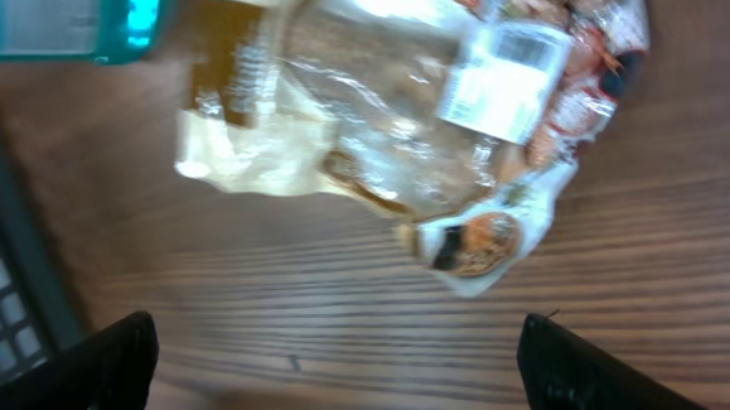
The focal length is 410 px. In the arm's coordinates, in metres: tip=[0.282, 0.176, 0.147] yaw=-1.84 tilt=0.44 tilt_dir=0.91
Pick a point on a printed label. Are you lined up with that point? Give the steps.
Printed label: at (513, 54)
Spot straight below the gripper: (440, 190)
Error right in the image ~ 0.028 m
Error up in the image ~ 0.066 m
Image right, in the arm's axes = (cos(yaw), sin(yaw)) = (cos(-1.84), sin(-1.84)) = (-0.266, -0.964)
Image up, in the arm's axes = (-sin(yaw), cos(yaw)) = (0.964, -0.266)
Move = error right * image right + error up * image up = 0.028 * (-0.266, -0.964) + 0.066 * (0.964, -0.266) = (0.056, -0.045) m
New position = tip + move = (0.282, 0.176) + (0.056, -0.045) = (0.338, 0.131) m
Length of the move = sqrt(0.056**2 + (-0.045)**2) = 0.072 m
Lined up (within 0.02 m)? 0.072 >= 0.02, so no
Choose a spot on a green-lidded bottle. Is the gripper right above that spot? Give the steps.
Green-lidded bottle: at (29, 6)
Spot straight below the gripper: (440, 190)
Error right in the image ~ -0.223 m
Error up in the image ~ 0.093 m
Image right, in the arm's axes = (cos(yaw), sin(yaw)) = (cos(-1.84), sin(-1.84)) = (-0.266, -0.964)
Image up, in the arm's axes = (-sin(yaw), cos(yaw)) = (0.964, -0.266)
Move = error right * image right + error up * image up = -0.223 * (-0.266, -0.964) + 0.093 * (0.964, -0.266) = (0.149, 0.190) m
New position = tip + move = (0.282, 0.176) + (0.149, 0.190) = (0.431, 0.366) m
Length of the move = sqrt(0.149**2 + 0.190**2) = 0.241 m
Lined up (within 0.02 m)? 0.241 >= 0.02, so no
